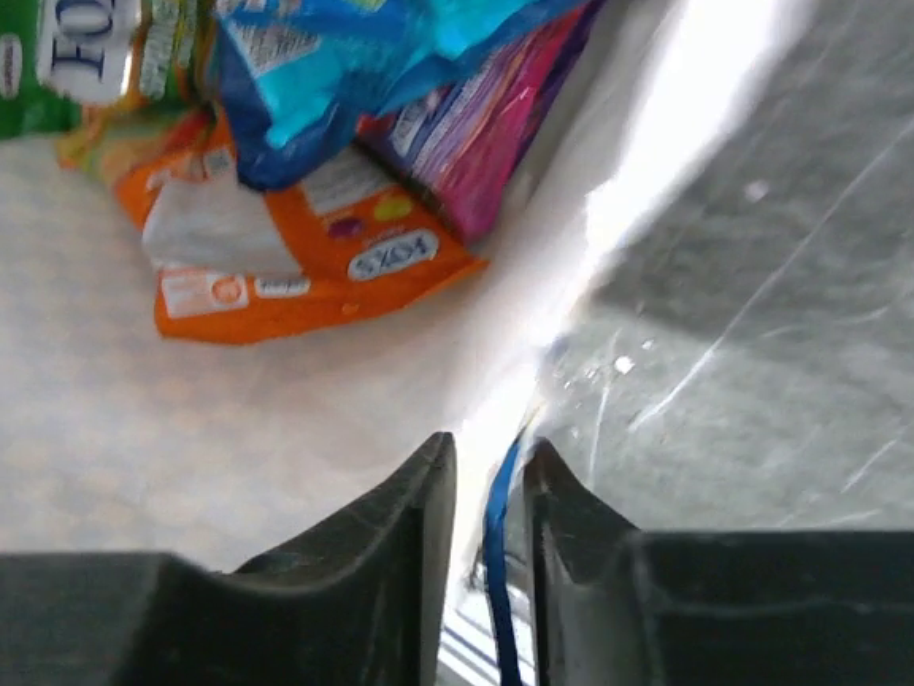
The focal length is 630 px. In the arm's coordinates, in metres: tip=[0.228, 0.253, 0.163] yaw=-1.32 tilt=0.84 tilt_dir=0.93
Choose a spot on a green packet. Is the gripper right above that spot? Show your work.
Green packet: at (76, 56)
Where the gripper would land: (709, 335)
Gap right in the picture ≈ -0.231 m
Gap up in the picture ≈ 0.115 m
Picture right, in the arm's axes = (cos(yaw), sin(yaw)) = (cos(-1.32), sin(-1.32)) = (0.248, -0.969)
Picture up, in the arm's axes = (-sin(yaw), cos(yaw)) = (0.969, 0.248)
Move = gap right * picture right + gap up * picture up = -0.231 * (0.248, -0.969) + 0.115 * (0.969, 0.248) = (0.054, 0.252) m
New position = tip + move = (0.228, 0.253) + (0.054, 0.252) = (0.282, 0.505) m
Length of the move = sqrt(0.054^2 + 0.252^2) = 0.258 m
Lined up (within 0.02 m)? 0.258 >= 0.02, so no
